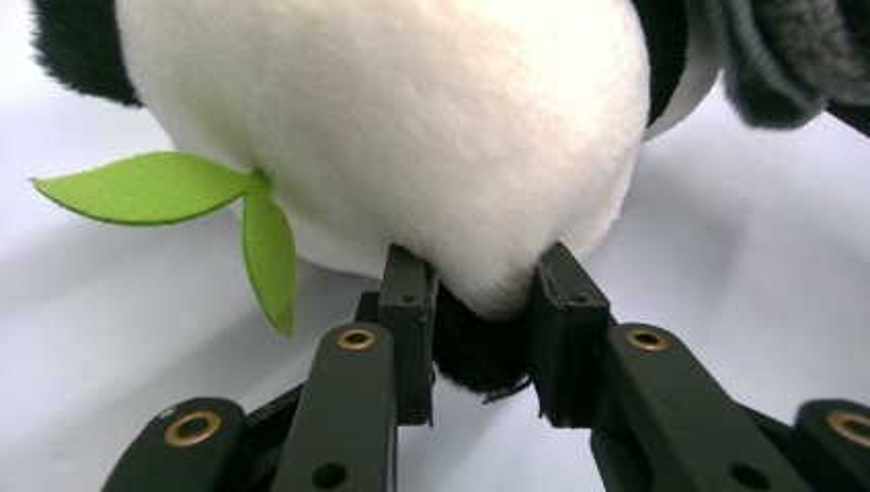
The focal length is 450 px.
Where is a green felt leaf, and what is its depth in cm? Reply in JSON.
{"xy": [267, 234], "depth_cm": 9.4}
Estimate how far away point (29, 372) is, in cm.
11.2
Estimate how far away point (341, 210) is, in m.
0.09
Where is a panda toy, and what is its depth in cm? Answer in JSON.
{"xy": [440, 124], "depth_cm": 9.0}
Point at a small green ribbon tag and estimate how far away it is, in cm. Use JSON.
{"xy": [177, 183], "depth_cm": 8.3}
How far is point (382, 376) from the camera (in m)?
0.06
